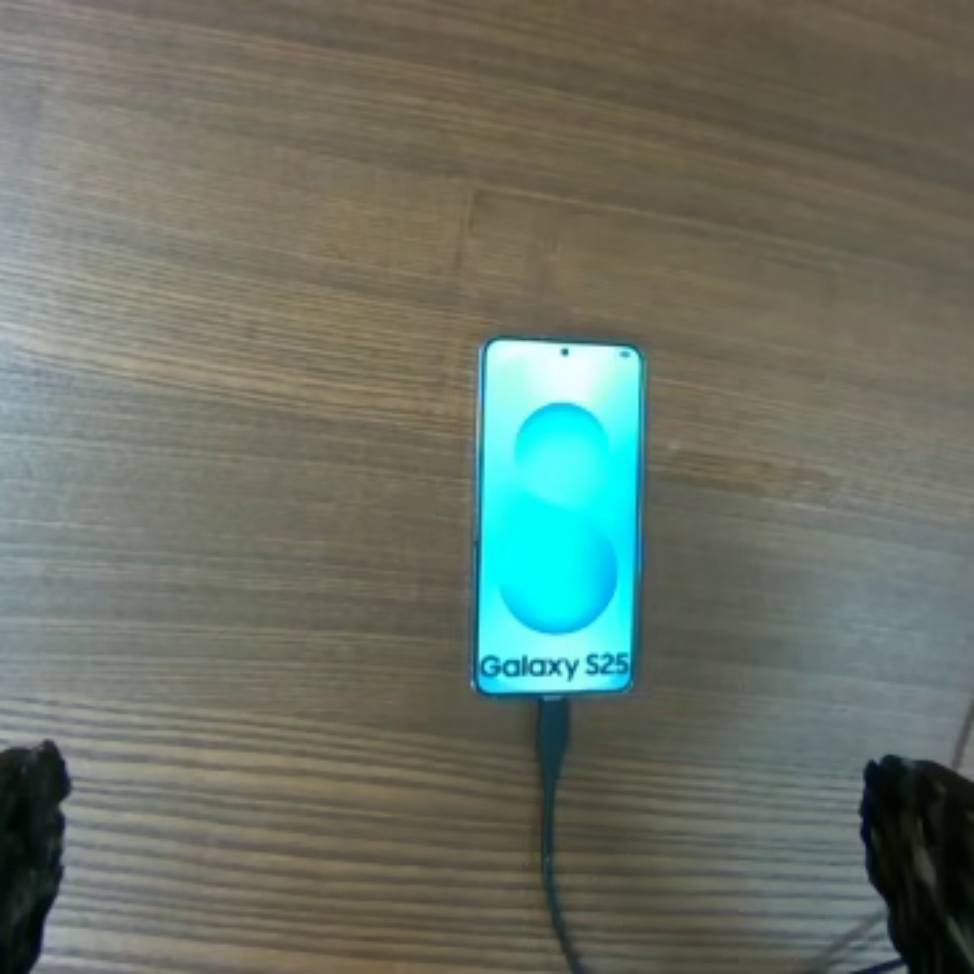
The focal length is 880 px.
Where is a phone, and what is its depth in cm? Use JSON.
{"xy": [561, 450], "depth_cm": 35.8}
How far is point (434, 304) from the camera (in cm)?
35.2
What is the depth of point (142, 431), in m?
0.327
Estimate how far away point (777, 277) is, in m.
0.387
